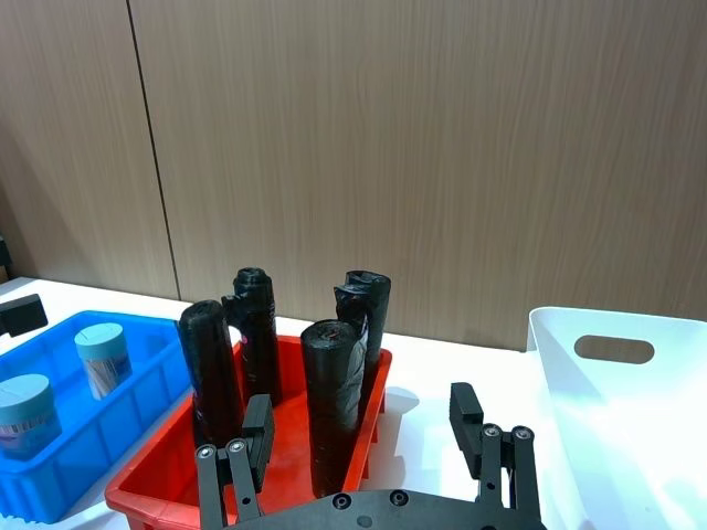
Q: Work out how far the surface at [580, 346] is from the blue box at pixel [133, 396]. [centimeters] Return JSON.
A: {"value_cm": 54}
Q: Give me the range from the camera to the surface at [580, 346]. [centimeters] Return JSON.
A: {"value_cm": 58}
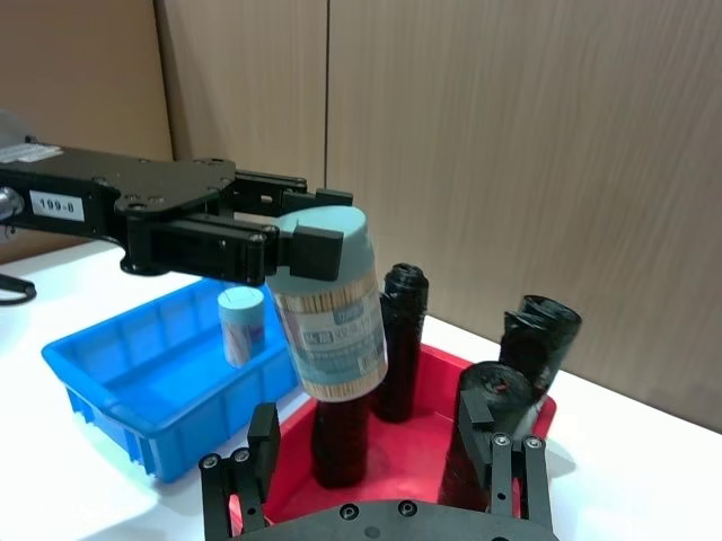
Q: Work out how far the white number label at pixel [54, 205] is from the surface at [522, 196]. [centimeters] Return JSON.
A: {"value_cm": 46}
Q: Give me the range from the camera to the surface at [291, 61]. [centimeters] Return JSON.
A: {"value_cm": 65}
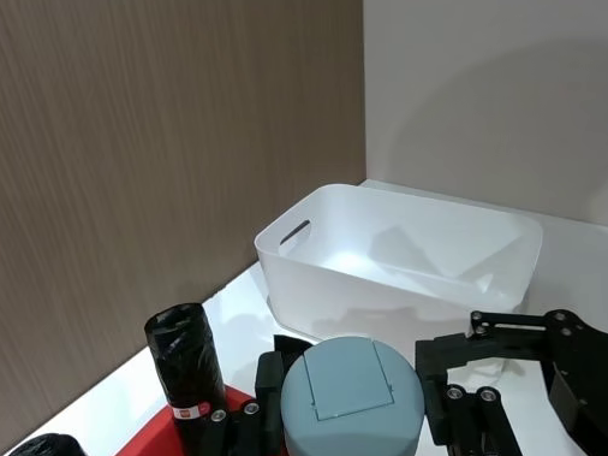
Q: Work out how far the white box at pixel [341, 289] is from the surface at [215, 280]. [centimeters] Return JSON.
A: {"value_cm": 24}
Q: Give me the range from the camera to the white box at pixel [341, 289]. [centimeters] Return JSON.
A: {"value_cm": 49}
